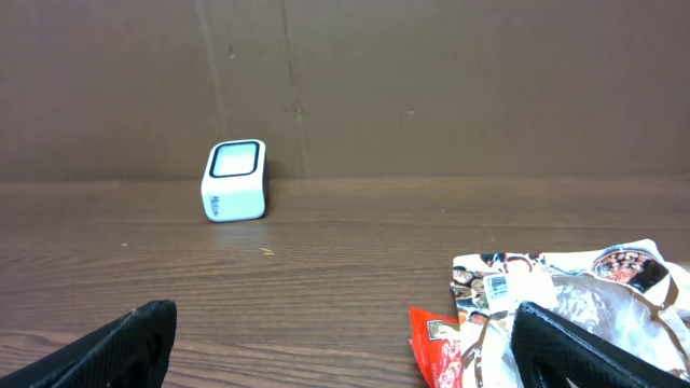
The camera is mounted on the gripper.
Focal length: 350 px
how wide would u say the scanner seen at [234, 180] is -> 9.5cm.
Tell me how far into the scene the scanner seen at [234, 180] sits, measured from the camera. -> 51.3cm.
